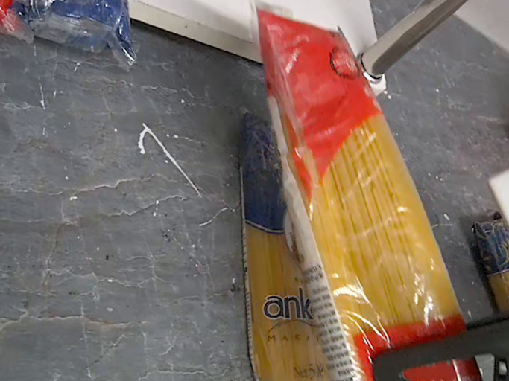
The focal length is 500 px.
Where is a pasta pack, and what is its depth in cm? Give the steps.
Location: (380, 289)
Edges: (305, 276), (436, 242)
Size in pixels = sqrt((436 - 305)^2 + (276 - 242)^2) = 135 px
Actual size: about 7.9 cm
Depth = focal length * actual size / size in pixels = 500 * 7.9 / 135 = 29.3 cm
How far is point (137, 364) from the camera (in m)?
0.332
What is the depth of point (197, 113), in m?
0.426
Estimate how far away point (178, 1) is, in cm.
36.3
